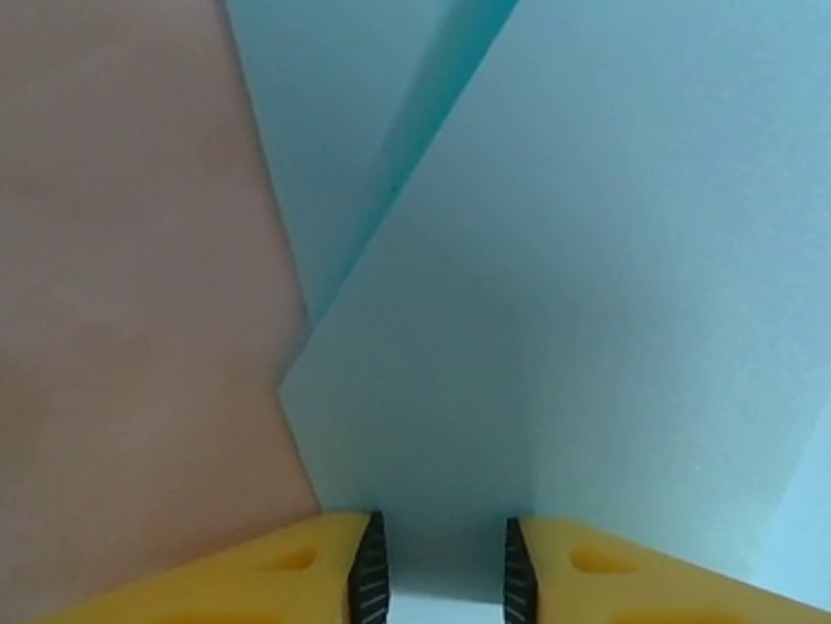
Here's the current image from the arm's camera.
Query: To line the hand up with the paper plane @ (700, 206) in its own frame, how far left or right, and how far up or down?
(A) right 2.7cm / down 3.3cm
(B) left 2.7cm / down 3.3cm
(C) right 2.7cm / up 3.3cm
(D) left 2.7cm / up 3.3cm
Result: C
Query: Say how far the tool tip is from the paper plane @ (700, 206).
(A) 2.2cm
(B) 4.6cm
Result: B
